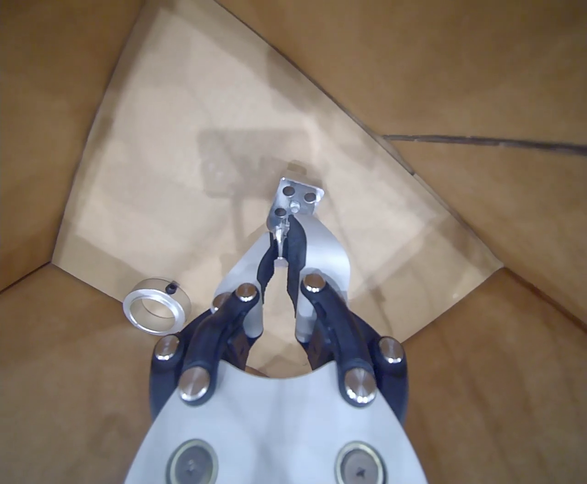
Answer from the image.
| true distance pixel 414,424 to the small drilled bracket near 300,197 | 19 cm. |
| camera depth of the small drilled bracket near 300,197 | 13 cm. |
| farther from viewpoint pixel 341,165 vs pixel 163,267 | Pixel 163,267. |
